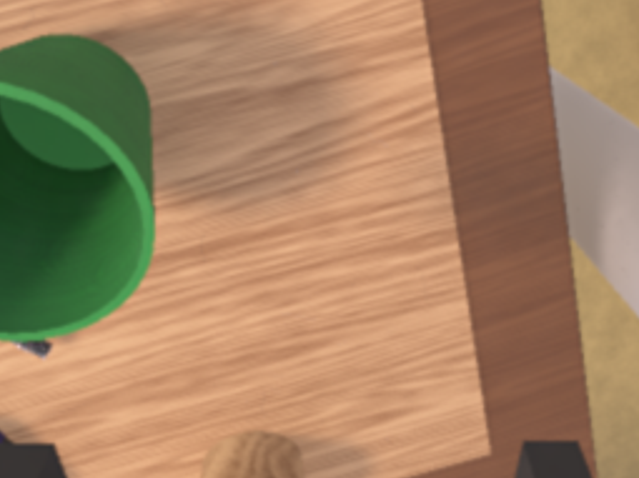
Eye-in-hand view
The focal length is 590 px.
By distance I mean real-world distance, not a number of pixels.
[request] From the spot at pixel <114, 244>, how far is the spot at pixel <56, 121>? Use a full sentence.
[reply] The straight-line distance between the spot at pixel <114, 244> and the spot at pixel <56, 121> is 63 millimeters.
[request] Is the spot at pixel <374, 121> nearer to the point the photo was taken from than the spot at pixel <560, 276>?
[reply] Yes
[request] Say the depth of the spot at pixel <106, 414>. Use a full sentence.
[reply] Along the camera's viewing axis, the spot at pixel <106, 414> is 317 millimeters out.
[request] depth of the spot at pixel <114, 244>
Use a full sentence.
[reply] In camera coordinates, the spot at pixel <114, 244> has a depth of 194 millimeters.
